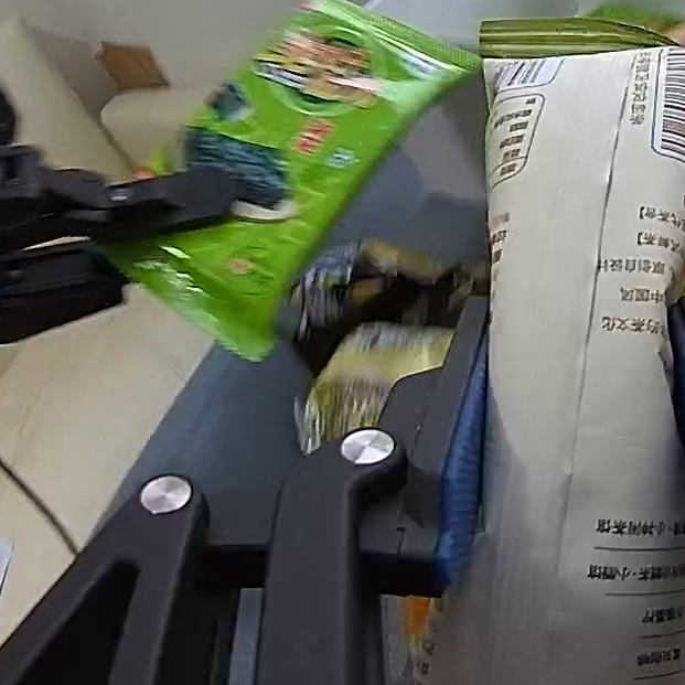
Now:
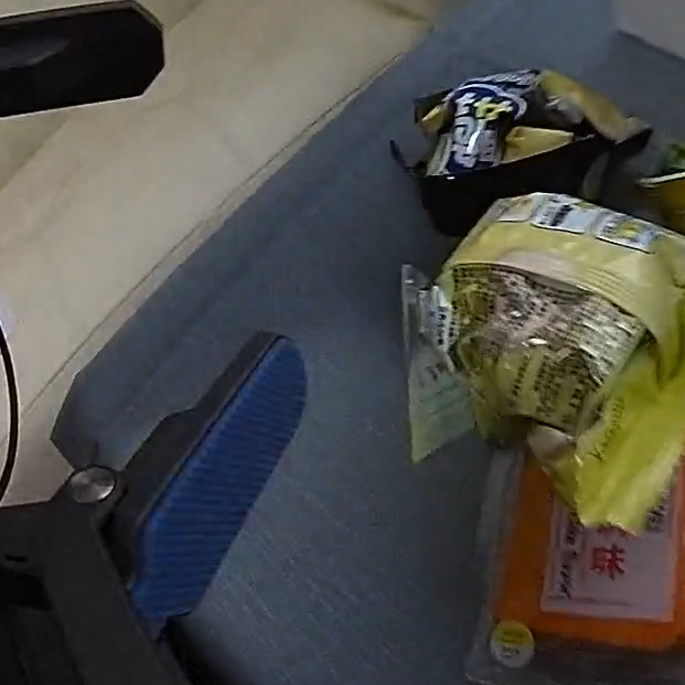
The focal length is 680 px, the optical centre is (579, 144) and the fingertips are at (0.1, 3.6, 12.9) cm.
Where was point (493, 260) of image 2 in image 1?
[335, 378]
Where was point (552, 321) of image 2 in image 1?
[373, 402]
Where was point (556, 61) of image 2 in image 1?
[380, 231]
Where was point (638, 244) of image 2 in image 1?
[425, 341]
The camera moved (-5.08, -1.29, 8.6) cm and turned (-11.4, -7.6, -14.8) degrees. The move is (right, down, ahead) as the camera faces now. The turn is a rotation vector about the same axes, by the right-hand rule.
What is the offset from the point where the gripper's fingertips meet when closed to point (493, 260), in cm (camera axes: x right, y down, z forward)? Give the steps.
Match in image 1: (335, 378)
Lens distortion: too large to triangulate
Depth by eye ≈ 17.2 cm
Right of the camera = (x − centre x) × depth ÷ focal length = (493 − 579) × 17.2 ÷ 680 = -2.2 cm
Down from the camera = (y − centre y) × depth ÷ focal length = (260 − 144) × 17.2 ÷ 680 = 2.9 cm
Offset = (right, down, depth) − fingertips = (-2.2, 2.9, 17.2) − (0.1, 3.6, 12.9) = (-2.3, -0.7, 4.3) cm
Between the fingers? no
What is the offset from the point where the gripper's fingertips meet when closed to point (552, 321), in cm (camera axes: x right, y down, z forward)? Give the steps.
Match in image 1: (373, 402)
Lens distortion: too large to triangulate
Depth by eye ≈ 15.5 cm
Right of the camera = (x − centre x) × depth ÷ focal length = (552 − 579) × 15.5 ÷ 680 = -0.6 cm
Down from the camera = (y − centre y) × depth ÷ focal length = (321 − 144) × 15.5 ÷ 680 = 4.0 cm
Offset = (right, down, depth) − fingertips = (-0.6, 4.0, 15.5) − (0.1, 3.6, 12.9) = (-0.7, 0.4, 2.6) cm
Between the fingers? no
